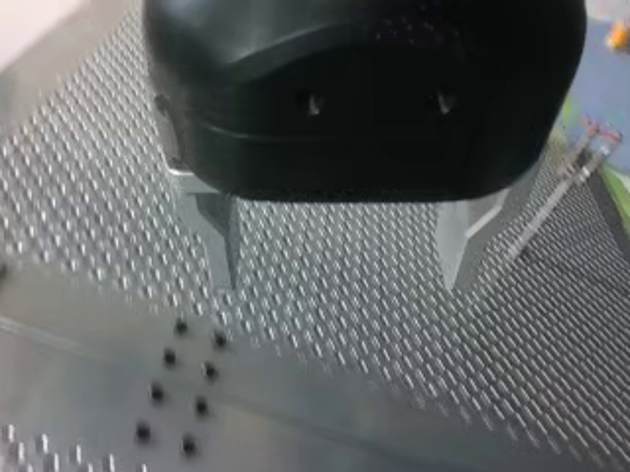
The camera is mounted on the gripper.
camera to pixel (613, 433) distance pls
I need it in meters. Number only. 0.530
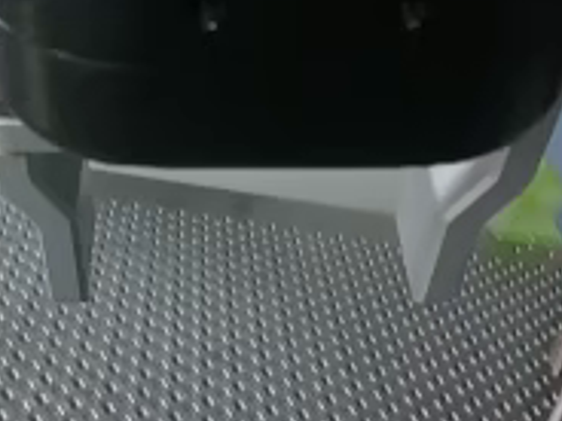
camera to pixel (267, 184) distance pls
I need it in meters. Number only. 0.901
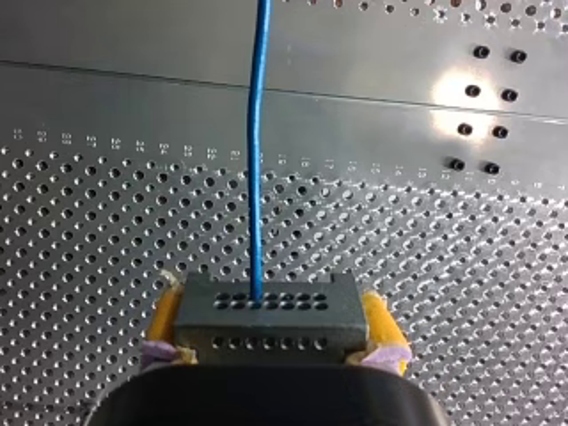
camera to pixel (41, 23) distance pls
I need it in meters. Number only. 0.413
